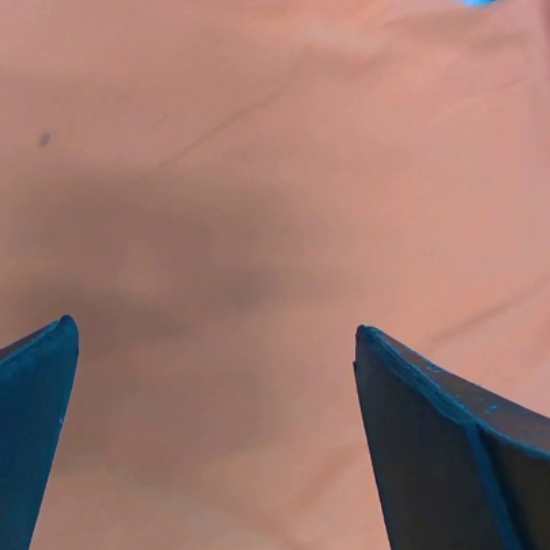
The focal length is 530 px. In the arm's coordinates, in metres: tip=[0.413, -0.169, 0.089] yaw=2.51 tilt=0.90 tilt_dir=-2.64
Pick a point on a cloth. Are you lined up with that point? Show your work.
Cloth: pixel (226, 153)
Spot straight below the gripper: (133, 299)
Error right in the image ≈ 0.039 m
Error up in the image ≈ 0.060 m
Image right, in the arm's axes = (cos(yaw), sin(yaw)) = (cos(2.51), sin(2.51)) = (-0.807, 0.590)
Image up, in the arm's axes = (-sin(yaw), cos(yaw)) = (-0.590, -0.807)
Move = error right × image right + error up × image up = 0.039 × (-0.807, 0.590) + 0.060 × (-0.590, -0.807) = (-0.067, -0.025) m
Goal = tip + move = (0.413, -0.169) + (-0.067, -0.025) = (0.346, -0.194) m
Length of the move = √((-0.067)² + (-0.025)²) = 0.072 m
Lined up (within 0.02 m)? 0.072 ≥ 0.02, so no
